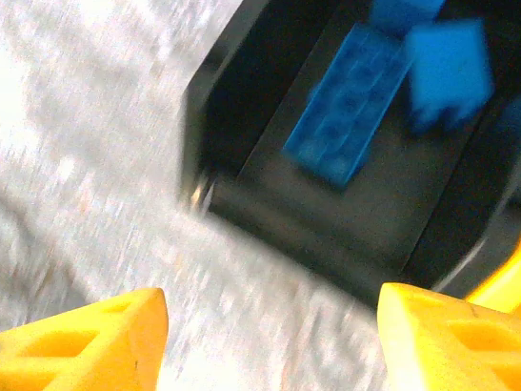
<question>Exchanging the blue lego at (450,78) with the small blue plastic brick at (330,138), does the blue lego at (450,78) travel toward the image's left or right side?</question>
<answer>left</answer>
<question>Suppose you stand behind the camera facing the same way. Which shoulder, left or right, is the blue lego at (450,78) farther from?</question>
<answer>left</answer>
